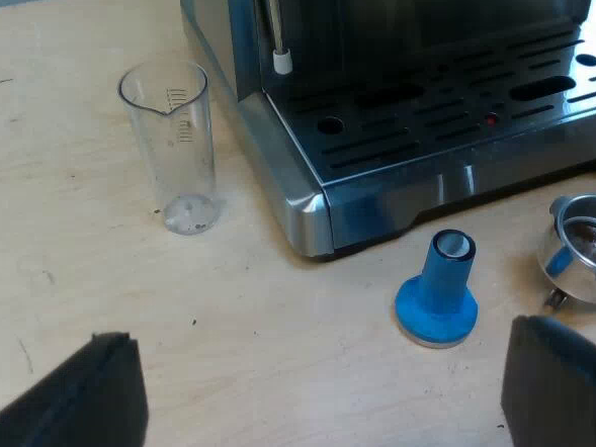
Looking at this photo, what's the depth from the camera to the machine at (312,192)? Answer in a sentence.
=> The camera is separated from the machine at (312,192) by 0.387 m.
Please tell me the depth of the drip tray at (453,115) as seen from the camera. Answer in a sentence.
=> The distance from the camera to the drip tray at (453,115) is 0.439 m.
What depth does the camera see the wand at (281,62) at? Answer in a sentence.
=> The distance between the camera and the wand at (281,62) comes out to 0.427 m.
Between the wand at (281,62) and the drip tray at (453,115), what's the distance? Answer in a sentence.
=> Between the wand at (281,62) and the drip tray at (453,115), the distance is 0.128 m.
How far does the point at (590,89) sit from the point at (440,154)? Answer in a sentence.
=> The 3D distance between the point at (440,154) and the point at (590,89) comes to 0.140 m.
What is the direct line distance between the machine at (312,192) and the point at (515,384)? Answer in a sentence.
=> In the real scene, the machine at (312,192) and the point at (515,384) are separated by 0.279 m, point to point.
